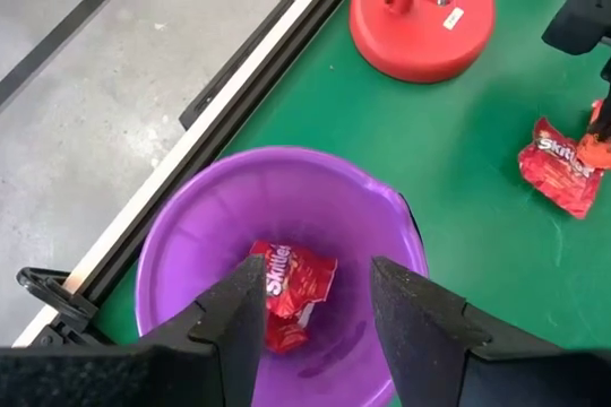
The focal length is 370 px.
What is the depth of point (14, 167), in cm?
126.5
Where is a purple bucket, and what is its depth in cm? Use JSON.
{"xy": [281, 193], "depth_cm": 26.5}
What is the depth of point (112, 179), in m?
1.239
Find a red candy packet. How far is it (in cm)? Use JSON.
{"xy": [299, 271], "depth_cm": 29.9}
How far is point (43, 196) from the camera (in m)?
1.236
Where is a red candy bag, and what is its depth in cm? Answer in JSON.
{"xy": [566, 180], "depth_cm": 34.7}
